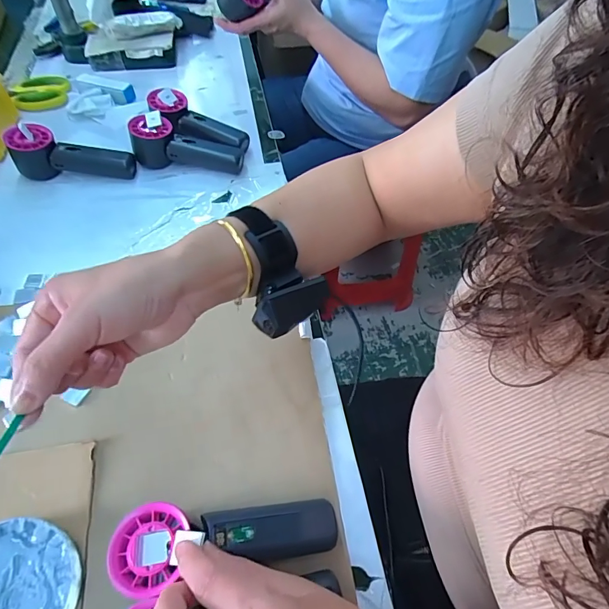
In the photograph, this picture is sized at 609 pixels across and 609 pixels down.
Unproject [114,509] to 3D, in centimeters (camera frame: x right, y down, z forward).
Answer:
(-16.0, 17.2, 34.5)

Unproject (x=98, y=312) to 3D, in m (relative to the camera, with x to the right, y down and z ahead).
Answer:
(-0.126, 0.005, 0.251)

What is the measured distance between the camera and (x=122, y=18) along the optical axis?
76.0cm

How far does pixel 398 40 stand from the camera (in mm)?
613

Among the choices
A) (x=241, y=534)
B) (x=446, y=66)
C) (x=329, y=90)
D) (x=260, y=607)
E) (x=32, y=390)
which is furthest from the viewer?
(x=329, y=90)

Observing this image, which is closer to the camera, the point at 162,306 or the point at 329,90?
the point at 162,306

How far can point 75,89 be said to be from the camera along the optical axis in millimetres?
698

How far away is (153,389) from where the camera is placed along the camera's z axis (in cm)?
39.6

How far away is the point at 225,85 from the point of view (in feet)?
2.52

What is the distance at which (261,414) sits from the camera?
1.288ft

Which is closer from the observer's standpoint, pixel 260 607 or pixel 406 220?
pixel 260 607

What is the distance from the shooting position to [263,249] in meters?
0.32

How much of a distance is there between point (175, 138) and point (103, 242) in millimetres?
179

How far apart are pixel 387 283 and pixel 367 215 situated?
3.001ft

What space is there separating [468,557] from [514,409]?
0.17 metres

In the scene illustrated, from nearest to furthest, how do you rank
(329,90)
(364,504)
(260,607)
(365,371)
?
(260,607)
(364,504)
(329,90)
(365,371)

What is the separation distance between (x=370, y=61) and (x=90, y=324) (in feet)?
2.11

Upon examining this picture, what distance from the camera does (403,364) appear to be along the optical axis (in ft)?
4.10

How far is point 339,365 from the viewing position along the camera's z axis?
1.24 meters

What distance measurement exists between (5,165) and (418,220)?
1.892 feet

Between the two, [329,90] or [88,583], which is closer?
[88,583]

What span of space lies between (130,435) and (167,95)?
1.594 feet

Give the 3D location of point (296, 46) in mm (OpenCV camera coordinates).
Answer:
(-19, -605, 964)
